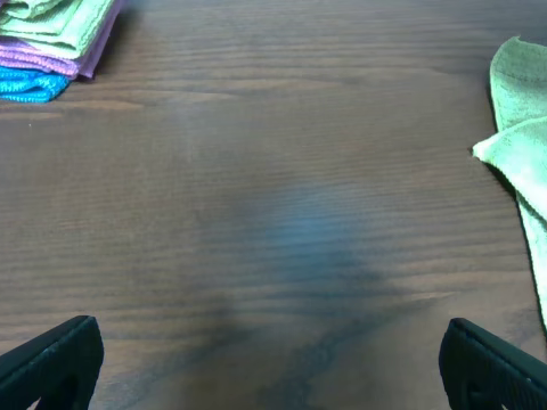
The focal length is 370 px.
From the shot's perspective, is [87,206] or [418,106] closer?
[87,206]

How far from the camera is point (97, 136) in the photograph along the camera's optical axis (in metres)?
0.27

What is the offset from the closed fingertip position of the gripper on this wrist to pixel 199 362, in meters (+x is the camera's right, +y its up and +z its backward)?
(-0.034, -0.043, -0.085)

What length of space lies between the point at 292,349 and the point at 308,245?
0.06 metres

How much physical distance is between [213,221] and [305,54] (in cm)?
18.3

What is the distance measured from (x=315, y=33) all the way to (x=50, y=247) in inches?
11.01

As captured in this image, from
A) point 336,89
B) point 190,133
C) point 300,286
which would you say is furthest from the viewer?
point 336,89

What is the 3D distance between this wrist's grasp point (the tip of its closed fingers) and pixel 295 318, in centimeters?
10.2

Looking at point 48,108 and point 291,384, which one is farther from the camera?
point 48,108

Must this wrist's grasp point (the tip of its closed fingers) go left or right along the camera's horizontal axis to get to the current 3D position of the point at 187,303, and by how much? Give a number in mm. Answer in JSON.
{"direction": "left", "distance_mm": 44}

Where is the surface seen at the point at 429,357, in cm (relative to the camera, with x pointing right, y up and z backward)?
(7.7, -7.5, -18.2)

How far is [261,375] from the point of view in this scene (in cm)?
17.7

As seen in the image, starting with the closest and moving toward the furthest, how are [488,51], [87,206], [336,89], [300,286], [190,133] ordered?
1. [300,286]
2. [87,206]
3. [190,133]
4. [336,89]
5. [488,51]

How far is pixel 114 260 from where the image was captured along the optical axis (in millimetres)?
210

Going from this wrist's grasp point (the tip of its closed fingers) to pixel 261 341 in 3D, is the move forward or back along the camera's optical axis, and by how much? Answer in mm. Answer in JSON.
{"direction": "forward", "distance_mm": 91}

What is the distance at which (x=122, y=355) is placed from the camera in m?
0.18

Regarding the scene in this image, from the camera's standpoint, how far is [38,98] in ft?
0.93

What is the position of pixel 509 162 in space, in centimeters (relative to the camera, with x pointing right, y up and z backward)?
(15.8, 2.9, -24.8)

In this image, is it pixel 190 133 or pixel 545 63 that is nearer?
pixel 190 133

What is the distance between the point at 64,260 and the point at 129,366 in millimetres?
75

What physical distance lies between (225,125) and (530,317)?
22.1 centimetres

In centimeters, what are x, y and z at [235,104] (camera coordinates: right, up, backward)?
(-2.9, 7.8, -28.5)

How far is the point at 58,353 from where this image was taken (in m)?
0.08

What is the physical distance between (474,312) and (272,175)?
14.0cm

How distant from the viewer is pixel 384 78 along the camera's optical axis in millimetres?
305

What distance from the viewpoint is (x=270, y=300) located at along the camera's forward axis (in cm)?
19.8

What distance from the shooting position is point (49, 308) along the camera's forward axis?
0.19 meters
